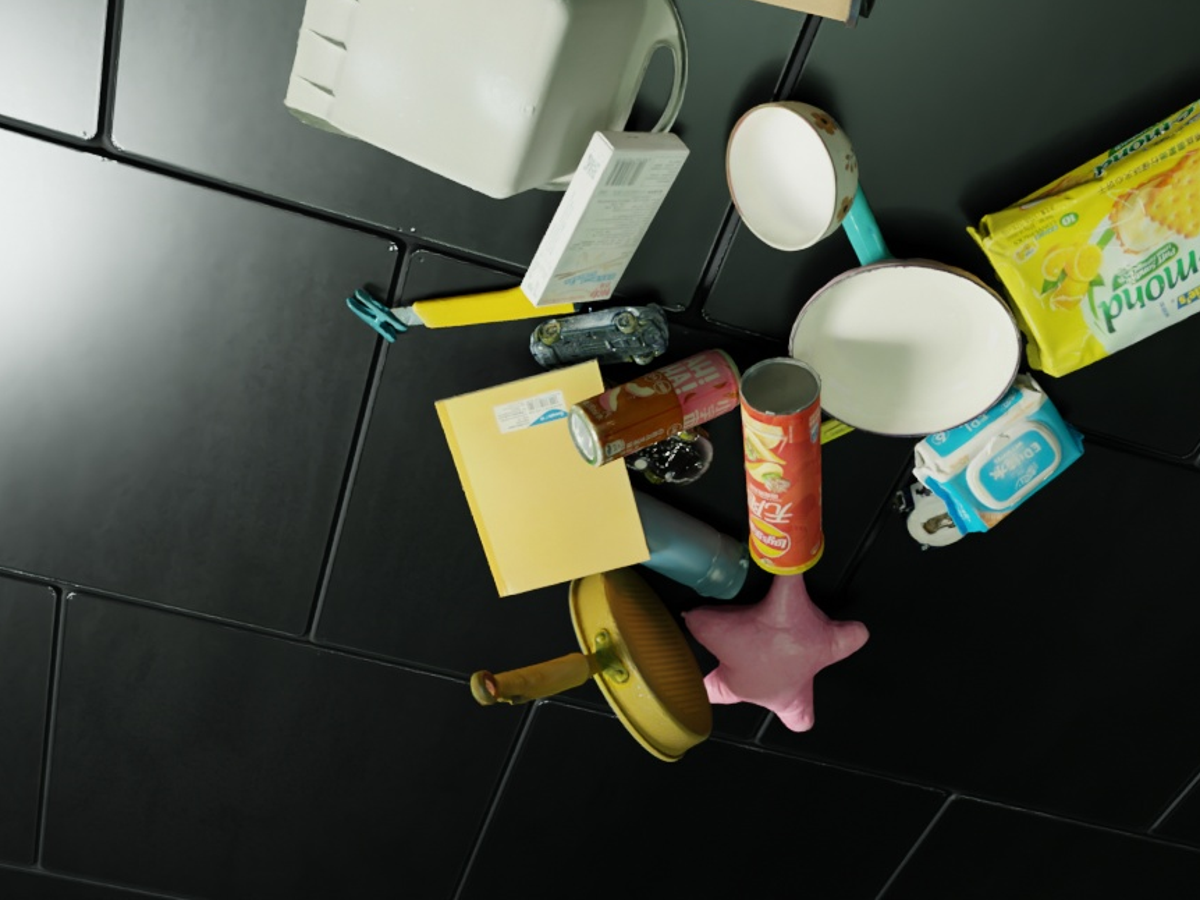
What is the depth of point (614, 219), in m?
0.999
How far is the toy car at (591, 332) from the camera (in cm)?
110.0
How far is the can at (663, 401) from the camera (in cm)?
109.2
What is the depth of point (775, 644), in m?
1.253
